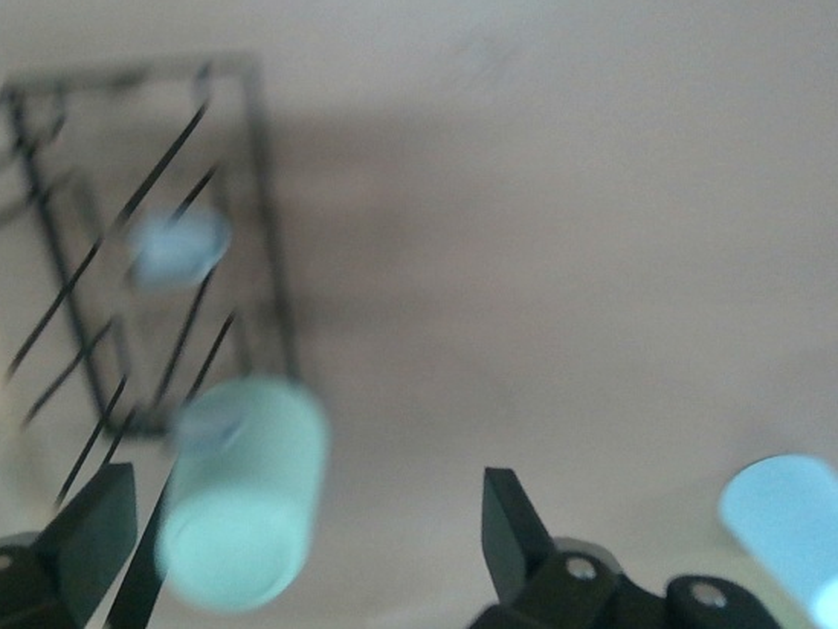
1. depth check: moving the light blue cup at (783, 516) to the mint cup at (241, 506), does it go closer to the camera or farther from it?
Closer.
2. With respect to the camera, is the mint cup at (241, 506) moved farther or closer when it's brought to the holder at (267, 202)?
Farther.
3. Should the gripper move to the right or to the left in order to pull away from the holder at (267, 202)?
Right.
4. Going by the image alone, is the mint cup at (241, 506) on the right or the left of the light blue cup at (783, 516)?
Left.
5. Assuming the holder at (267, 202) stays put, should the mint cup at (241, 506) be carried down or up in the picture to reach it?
Up.
